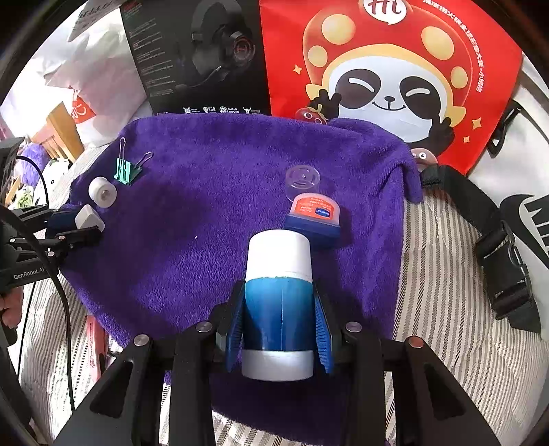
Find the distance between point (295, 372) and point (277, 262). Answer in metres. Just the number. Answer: 0.052
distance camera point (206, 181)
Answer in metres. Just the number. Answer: 0.181
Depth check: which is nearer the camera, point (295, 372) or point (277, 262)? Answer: point (295, 372)
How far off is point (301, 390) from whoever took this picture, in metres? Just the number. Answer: 0.094
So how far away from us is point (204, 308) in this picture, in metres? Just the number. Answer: 0.125
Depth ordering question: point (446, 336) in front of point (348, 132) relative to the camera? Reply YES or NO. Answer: YES.
